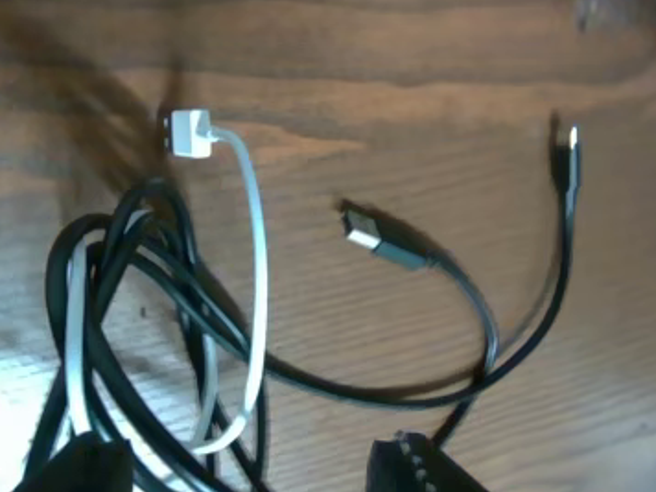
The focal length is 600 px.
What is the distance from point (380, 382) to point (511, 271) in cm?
7.5

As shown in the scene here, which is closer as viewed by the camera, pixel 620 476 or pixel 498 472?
pixel 498 472

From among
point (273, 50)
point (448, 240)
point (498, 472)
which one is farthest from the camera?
point (498, 472)

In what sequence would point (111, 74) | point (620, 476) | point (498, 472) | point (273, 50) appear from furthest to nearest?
1. point (620, 476)
2. point (498, 472)
3. point (273, 50)
4. point (111, 74)

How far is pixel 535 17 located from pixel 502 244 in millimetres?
91

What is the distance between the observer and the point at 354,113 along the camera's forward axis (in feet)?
0.72

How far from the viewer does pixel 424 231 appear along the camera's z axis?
24.4cm

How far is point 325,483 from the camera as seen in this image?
24.7 cm

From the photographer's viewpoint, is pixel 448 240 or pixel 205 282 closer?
pixel 205 282

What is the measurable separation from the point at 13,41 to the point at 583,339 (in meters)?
0.27

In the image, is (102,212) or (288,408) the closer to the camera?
(102,212)

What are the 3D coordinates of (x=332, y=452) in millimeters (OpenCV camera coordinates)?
(1, 85, 246)

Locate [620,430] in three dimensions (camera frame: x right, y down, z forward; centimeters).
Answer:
(14.7, 9.4, 32.2)

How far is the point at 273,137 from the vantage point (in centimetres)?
20.9

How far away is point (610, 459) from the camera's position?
1.061 feet

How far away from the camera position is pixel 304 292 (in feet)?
0.74

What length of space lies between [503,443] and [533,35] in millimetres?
179

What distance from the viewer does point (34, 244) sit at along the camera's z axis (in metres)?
0.18

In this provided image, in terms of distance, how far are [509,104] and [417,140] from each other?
4.5 centimetres

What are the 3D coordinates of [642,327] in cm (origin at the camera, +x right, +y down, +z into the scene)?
(15.3, 4.0, 31.3)

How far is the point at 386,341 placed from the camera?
0.809 ft

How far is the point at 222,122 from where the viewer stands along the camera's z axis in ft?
0.65

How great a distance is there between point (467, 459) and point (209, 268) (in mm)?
155
